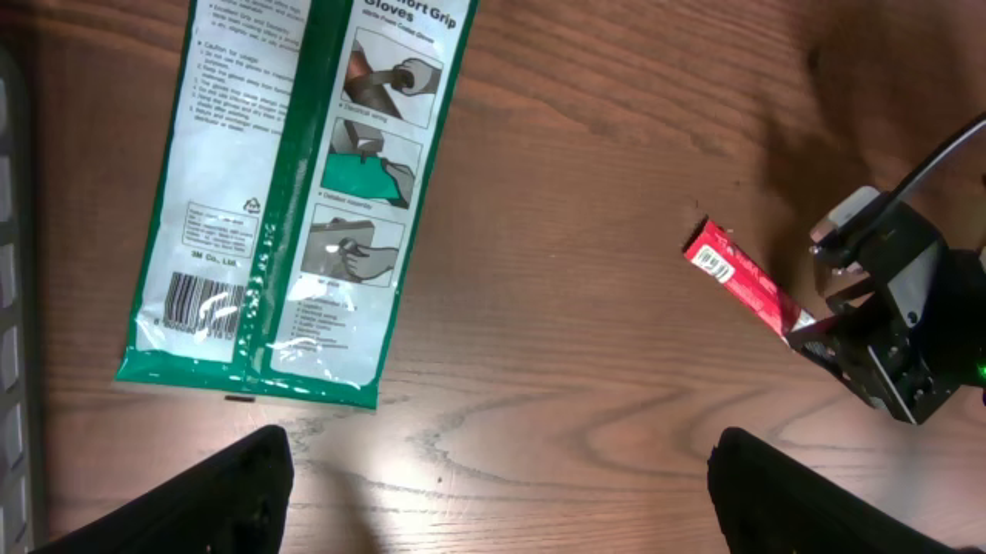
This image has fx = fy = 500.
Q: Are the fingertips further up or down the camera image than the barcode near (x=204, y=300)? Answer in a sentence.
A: In the camera image, the fingertips appear further down.
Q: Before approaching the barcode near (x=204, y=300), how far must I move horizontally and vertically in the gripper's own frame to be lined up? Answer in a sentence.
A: The in-plane displacement from the gripper axis to the barcode near (x=204, y=300) amounts to 15.6 cm to the left and 5.5 cm down.
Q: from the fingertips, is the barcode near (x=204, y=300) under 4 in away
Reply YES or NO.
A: NO.
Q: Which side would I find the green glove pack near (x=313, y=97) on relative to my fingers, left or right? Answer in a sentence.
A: Measured against the claw, the green glove pack near (x=313, y=97) lies left.
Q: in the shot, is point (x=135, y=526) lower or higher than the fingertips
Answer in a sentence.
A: Point (x=135, y=526) is lower in the shot.
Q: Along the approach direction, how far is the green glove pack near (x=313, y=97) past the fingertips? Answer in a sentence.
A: The remaining forward travel before the fingers are even with the green glove pack near (x=313, y=97) is 20.4 cm.
